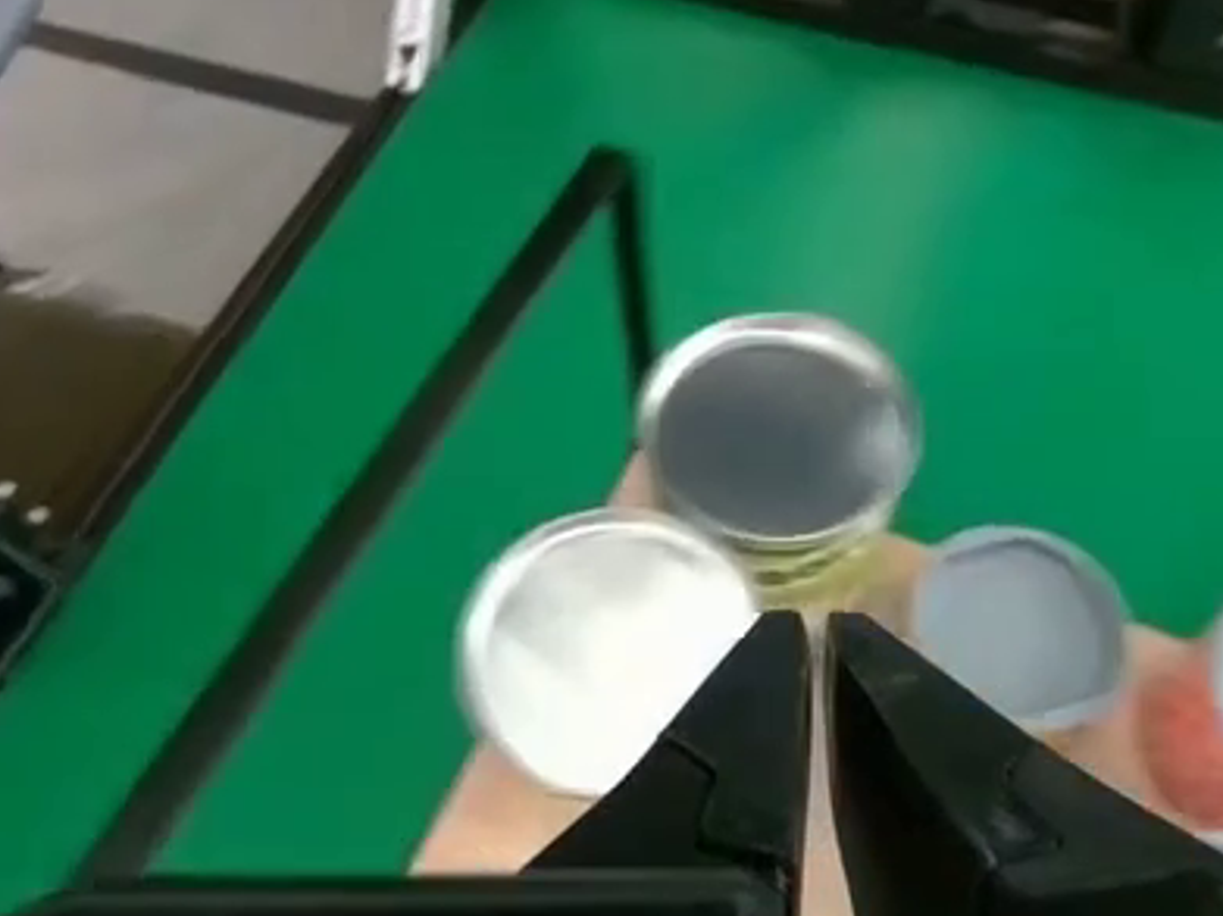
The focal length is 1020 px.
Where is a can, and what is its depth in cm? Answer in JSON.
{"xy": [783, 436], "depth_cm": 25.3}
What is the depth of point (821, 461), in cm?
25.0
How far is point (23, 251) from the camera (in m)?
1.55
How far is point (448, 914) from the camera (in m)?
0.04
